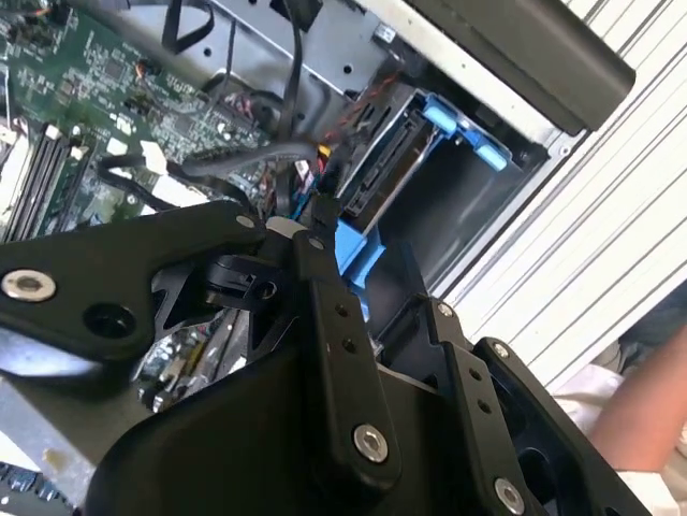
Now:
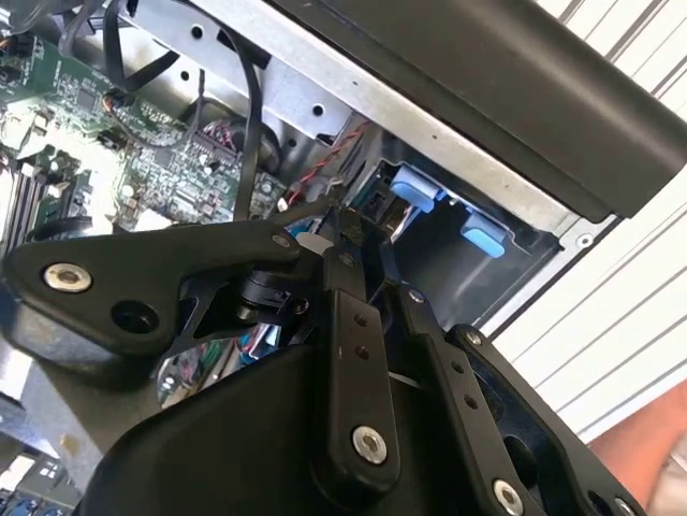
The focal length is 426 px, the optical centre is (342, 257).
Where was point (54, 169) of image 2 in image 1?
[75, 133]
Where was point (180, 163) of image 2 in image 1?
[199, 131]
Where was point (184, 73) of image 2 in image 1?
[207, 50]
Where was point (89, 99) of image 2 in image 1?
[117, 69]
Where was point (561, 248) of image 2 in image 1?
[549, 157]
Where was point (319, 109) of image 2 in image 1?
[348, 68]
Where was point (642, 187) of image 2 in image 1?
[604, 108]
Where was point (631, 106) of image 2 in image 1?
[595, 49]
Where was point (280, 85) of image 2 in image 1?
[318, 47]
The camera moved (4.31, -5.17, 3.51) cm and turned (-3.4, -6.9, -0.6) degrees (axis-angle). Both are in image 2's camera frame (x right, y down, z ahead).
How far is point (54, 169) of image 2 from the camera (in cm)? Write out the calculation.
Same point in image 1: (75, 133)
Lens distortion: small
Without the rotation = (75, 133) rotated by (3.4, 6.9, 0.6) degrees = (139, 112)
Parallax in x = 139 − 54 = 85 px
Pixels from centre = 139 − 342 = -203 px
Depth = (focal length × move right − pixels from centre × move ahead) ÷ parallax = (426 × 4.31 − (-203) × 3.51) ÷ 85 = (1836.06 − (-712.53)) ÷ 85 = 2548.59 ÷ 85 = 30.0 cm
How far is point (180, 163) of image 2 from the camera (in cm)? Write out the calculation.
Same point in image 1: (199, 131)
Lens distortion: small
Without the rotation = (199, 131) rotated by (3.4, 6.9, 0.6) degrees = (253, 106)
Parallax in x = 253 − 180 = 73 px
Pixels from centre = 253 − 342 = -89 px
Depth = (focal length × move right − pixels from centre × move ahead) ÷ parallax = (426 × 4.31 − (-89) × 3.51) ÷ 73 = (1836.06 − (-312.39)) ÷ 73 = 2148.45 ÷ 73 = 29.4 cm
